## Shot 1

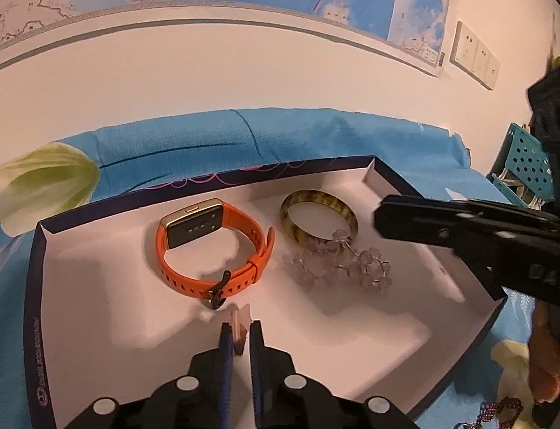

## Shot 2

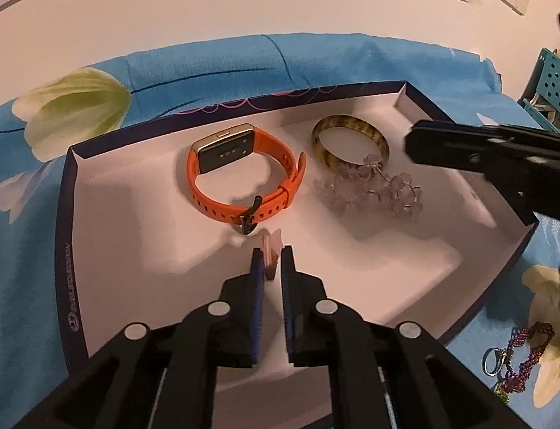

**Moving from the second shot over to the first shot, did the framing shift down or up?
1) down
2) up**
2

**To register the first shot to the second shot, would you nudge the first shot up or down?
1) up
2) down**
1

